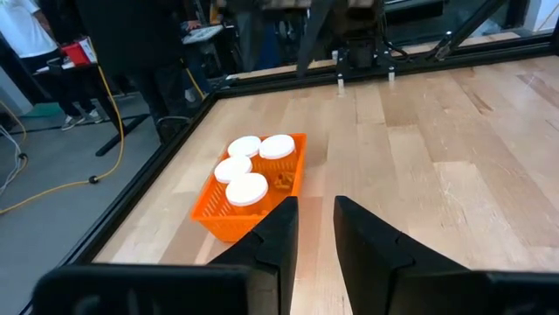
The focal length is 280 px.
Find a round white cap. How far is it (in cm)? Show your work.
Location: (278, 145)
Edge pixels: (260, 147), (294, 147)
Span in pixels = 294 - 260 = 34 px
True span ≈ 4.4 cm
Depth = focal length · true span / span in pixels = 280 · 4.4 / 34 = 36.2 cm
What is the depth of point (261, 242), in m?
0.067
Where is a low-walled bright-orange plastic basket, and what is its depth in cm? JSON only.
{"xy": [228, 226], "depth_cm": 30.4}
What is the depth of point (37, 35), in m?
2.198
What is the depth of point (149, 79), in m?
1.346
